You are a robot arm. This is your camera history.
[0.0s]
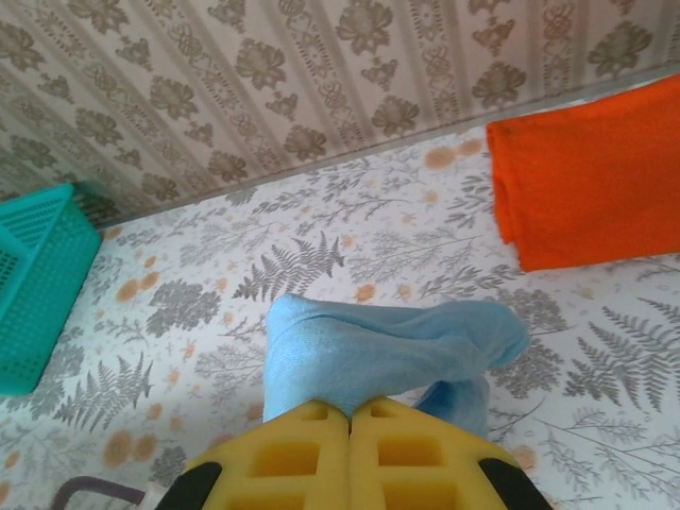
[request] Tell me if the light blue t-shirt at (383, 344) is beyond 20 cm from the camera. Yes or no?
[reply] no
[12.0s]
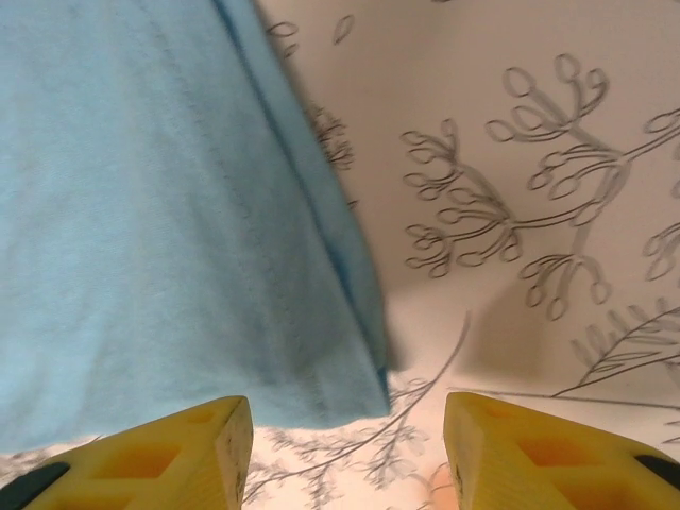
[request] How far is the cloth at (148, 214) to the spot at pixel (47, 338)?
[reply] 7.4 cm
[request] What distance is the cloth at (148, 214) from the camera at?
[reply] 11.8 cm
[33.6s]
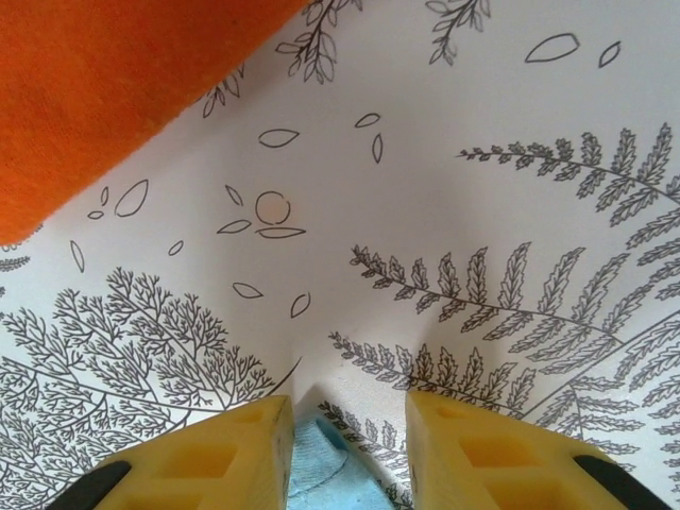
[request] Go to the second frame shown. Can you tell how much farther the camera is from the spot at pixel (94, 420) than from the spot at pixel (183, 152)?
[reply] 4.6 cm
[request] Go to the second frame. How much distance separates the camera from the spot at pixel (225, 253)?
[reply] 11.4 cm
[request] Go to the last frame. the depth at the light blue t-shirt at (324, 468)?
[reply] 9.7 cm
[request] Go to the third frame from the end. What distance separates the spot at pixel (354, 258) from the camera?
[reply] 50.5 cm
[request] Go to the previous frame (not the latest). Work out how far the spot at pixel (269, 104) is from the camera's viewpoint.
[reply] 9.7 cm
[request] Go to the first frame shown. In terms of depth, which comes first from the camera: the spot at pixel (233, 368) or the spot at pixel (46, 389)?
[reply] the spot at pixel (233, 368)
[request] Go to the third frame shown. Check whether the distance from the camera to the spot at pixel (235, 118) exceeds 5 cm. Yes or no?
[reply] yes
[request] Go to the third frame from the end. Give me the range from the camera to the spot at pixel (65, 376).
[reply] 57.8 cm
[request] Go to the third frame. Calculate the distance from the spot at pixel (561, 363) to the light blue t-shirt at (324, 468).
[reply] 5.8 cm
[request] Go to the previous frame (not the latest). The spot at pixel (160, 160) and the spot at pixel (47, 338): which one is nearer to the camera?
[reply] the spot at pixel (160, 160)
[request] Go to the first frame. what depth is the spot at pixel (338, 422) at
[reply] 7.6 cm
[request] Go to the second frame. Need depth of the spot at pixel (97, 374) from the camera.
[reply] 14.7 cm
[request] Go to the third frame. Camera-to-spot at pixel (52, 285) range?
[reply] 9.9 cm
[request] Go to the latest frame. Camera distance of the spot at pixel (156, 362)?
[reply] 10.0 cm
